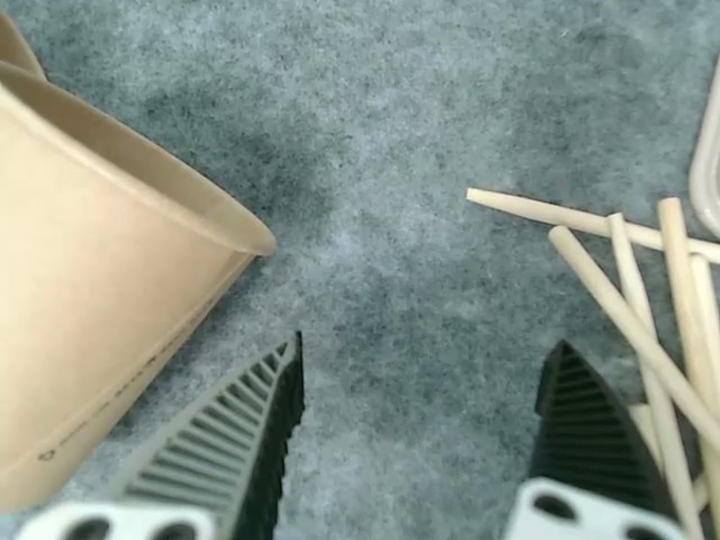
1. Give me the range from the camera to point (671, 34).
approximately 0.160 meters
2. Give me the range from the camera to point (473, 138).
approximately 0.161 meters
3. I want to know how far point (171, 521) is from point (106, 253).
approximately 0.045 meters
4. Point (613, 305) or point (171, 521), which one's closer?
point (171, 521)
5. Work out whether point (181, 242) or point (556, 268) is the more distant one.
point (556, 268)
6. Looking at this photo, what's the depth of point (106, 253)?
approximately 0.090 meters
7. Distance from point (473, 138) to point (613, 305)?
approximately 0.064 meters
